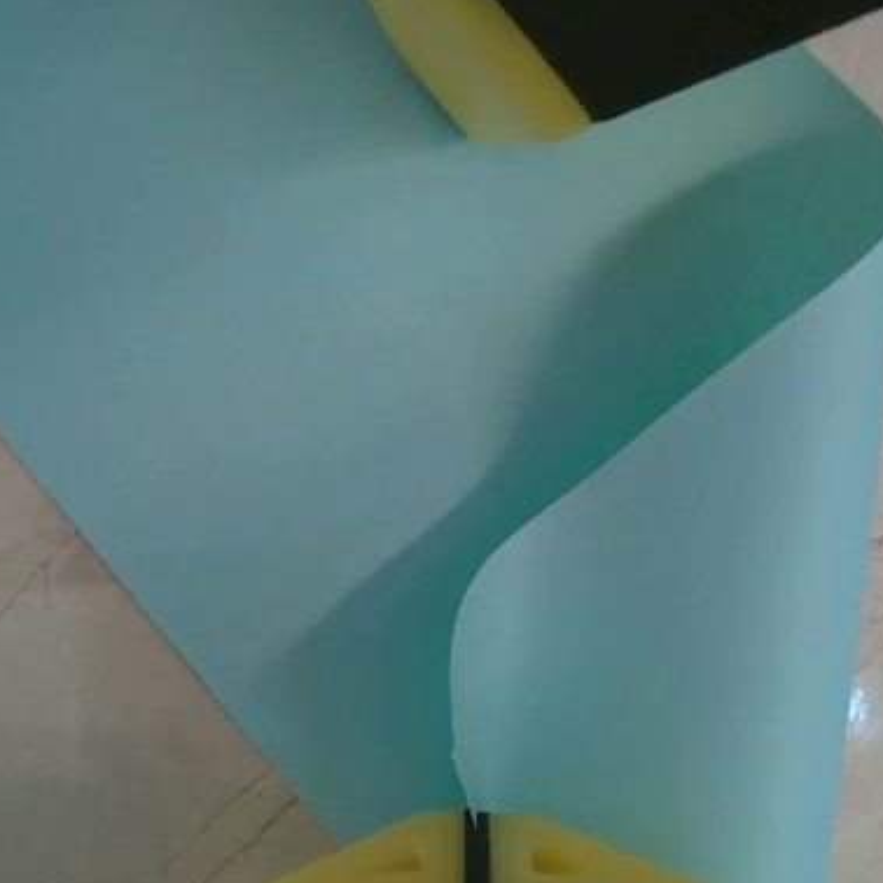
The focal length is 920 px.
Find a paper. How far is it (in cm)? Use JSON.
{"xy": [363, 377], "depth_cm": 9.7}
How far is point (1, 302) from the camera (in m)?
0.088
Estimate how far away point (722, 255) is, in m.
0.107
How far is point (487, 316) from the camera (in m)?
0.100
